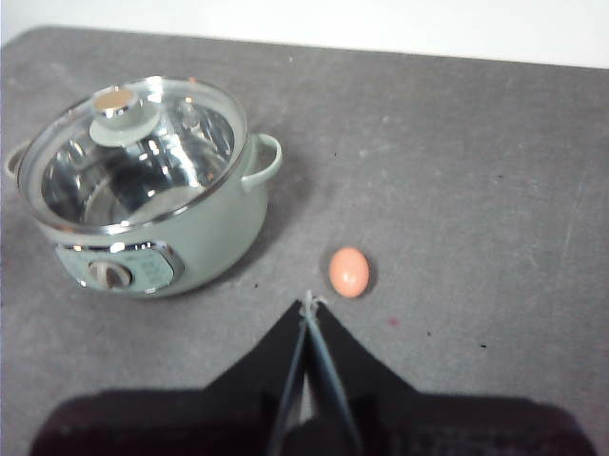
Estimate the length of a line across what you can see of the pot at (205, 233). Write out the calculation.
Physical size ≈ 22.5 cm
Edge pixels: (55, 251), (247, 121)
Size in pixels = √((247 - 55)² + (251 - 121)²) = 232 px
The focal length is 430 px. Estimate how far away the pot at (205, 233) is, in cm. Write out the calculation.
Depth = focal length · physical size / size in pixels = 430 · 22.5 / 232 = 41.7 cm
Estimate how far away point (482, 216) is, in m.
0.519
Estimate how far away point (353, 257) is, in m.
0.456
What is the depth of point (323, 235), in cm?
52.4
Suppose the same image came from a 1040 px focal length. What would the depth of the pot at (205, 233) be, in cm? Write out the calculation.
Depth = focal length · physical size / size in pixels = 1040 · 22.5 / 232 = 100.9 cm
